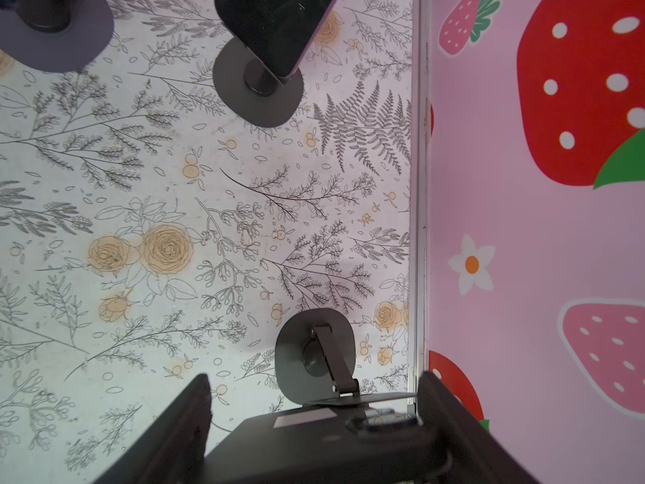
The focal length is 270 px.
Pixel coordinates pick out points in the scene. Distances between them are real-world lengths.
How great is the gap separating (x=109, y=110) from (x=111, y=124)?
10 mm

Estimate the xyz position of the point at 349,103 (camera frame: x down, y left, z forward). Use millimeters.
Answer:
(-141, -29, 294)

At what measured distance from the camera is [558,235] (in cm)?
23.0

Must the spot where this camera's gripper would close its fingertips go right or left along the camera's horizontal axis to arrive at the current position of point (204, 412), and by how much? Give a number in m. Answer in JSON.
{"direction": "left", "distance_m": 0.035}

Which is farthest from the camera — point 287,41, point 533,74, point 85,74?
point 533,74

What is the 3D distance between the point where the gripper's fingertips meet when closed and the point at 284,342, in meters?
0.166

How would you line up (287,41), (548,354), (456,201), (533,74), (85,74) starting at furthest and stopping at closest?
(456,201) > (533,74) > (548,354) > (85,74) > (287,41)

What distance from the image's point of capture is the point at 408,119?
0.322m

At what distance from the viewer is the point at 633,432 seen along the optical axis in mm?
184

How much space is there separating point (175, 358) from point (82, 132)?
0.183 m

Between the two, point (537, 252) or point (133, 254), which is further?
point (537, 252)

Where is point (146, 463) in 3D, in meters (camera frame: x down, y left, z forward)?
(0.046, 0.039, 0.060)

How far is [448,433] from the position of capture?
74 millimetres

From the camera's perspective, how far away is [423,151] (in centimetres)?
38.0

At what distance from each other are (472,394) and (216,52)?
41.2 centimetres

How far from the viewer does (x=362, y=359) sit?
0.927 feet

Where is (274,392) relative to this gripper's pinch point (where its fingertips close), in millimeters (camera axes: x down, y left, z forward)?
(79, 40, 153)

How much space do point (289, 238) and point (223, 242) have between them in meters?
0.060

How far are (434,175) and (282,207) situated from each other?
8.90 inches

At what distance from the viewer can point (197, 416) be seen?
0.084 metres

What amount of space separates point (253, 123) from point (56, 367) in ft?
0.780

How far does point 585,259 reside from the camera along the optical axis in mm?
213

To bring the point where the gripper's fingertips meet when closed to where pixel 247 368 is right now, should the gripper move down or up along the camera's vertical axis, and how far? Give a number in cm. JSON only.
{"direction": "down", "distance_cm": 5.7}

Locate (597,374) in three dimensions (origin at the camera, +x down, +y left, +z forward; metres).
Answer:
(0.089, -0.196, 0.202)

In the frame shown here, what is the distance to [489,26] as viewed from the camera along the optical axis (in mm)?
306

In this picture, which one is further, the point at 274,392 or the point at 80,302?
the point at 274,392

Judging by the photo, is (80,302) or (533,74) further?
(533,74)
